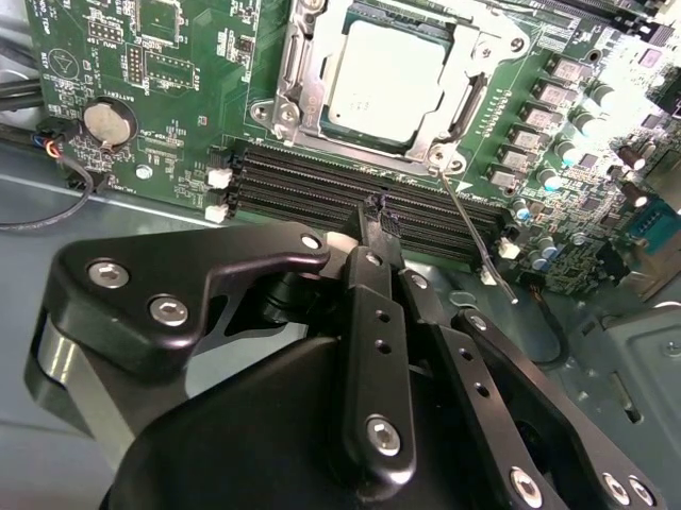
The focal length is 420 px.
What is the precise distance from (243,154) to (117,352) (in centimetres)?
14.5

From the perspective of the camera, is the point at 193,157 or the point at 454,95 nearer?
the point at 454,95

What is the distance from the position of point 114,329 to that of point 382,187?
0.527 ft

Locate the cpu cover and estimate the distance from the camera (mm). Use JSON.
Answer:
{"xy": [301, 80], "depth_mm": 172}

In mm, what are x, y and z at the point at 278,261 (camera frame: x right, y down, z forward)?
(-14, 2, 99)

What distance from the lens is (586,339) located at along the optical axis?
0.696 feet

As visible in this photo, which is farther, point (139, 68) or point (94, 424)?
point (139, 68)

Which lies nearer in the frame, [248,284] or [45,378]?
[45,378]

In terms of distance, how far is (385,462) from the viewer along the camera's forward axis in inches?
2.39

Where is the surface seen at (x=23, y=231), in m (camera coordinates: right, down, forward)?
(-0.141, -0.010, 0.186)

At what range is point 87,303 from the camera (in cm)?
6.6

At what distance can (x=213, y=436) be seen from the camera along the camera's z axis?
6.0cm

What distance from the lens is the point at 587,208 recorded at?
213 millimetres

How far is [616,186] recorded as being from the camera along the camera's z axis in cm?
20.6

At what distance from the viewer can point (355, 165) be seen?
7.97 inches

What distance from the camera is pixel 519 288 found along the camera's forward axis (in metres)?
0.25

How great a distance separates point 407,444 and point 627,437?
0.542 feet

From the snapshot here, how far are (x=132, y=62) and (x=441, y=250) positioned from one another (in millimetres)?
174
